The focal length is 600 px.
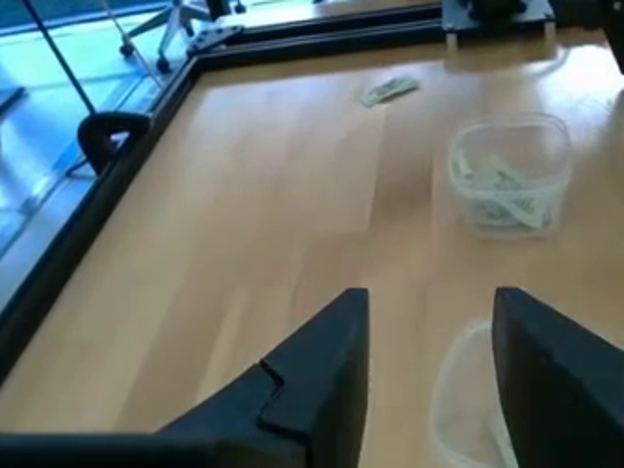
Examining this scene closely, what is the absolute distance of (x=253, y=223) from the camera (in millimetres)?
512

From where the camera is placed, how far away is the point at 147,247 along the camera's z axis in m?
0.523

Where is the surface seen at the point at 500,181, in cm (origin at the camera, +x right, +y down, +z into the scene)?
(12.8, -3.6, 39.4)

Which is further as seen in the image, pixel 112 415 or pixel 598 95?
pixel 598 95

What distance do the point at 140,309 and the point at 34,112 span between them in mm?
3054

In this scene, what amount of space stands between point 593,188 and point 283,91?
37.4 centimetres

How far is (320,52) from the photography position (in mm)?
731

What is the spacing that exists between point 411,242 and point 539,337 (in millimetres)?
361

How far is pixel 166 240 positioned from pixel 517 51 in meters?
0.415

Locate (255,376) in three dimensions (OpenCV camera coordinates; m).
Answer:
(-0.006, 0.016, 0.072)

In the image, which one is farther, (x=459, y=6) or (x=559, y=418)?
(x=459, y=6)

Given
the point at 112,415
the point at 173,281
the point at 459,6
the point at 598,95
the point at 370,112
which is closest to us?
the point at 112,415

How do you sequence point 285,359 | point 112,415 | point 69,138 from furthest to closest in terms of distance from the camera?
point 69,138
point 112,415
point 285,359

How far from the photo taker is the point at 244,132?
0.636 m

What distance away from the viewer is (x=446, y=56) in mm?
657

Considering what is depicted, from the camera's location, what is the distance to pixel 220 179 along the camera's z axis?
57.6 cm

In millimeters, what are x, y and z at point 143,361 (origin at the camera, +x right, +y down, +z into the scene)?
(-112, 85, 423)

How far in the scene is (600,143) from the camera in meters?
0.474

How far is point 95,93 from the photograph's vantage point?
3057mm

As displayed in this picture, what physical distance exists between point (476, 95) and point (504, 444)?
0.373 m

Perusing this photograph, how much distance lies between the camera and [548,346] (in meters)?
0.082

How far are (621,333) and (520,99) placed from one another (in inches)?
11.30

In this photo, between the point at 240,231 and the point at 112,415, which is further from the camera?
the point at 240,231
